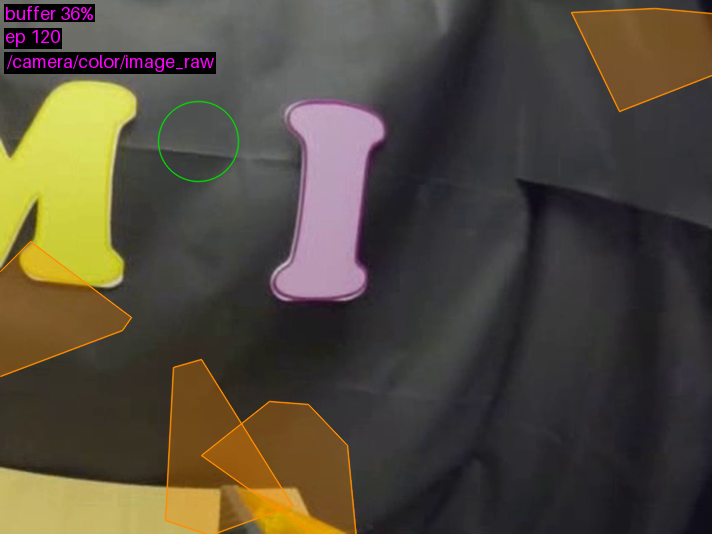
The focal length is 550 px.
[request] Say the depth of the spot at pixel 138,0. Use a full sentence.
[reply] Relative to the camera, the spot at pixel 138,0 sits at a depth of 24.7 in.
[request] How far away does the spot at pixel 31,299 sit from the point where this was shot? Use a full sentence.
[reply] The spot at pixel 31,299 lies at roughly 23.9 in from the camera.
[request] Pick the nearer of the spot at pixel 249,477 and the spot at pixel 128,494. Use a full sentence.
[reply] Of the spot at pixel 128,494 and the spot at pixel 249,477, the one nearer the lens is the spot at pixel 128,494.
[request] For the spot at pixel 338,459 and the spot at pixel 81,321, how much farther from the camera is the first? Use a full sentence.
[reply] Subtracting the depth of the spot at pixel 81,321 from that of the spot at pixel 338,459 gives 9.1 in.
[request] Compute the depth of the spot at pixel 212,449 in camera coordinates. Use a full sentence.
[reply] Along the camera's viewing axis, the spot at pixel 212,449 is 30.1 in out.
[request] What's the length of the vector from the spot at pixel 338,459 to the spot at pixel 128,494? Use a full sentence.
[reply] The spot at pixel 338,459 and the spot at pixel 128,494 are 14.0 in apart.
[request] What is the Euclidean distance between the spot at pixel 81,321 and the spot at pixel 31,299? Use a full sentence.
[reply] The actual distance between the spot at pixel 81,321 and the spot at pixel 31,299 is close to 3.1 in.
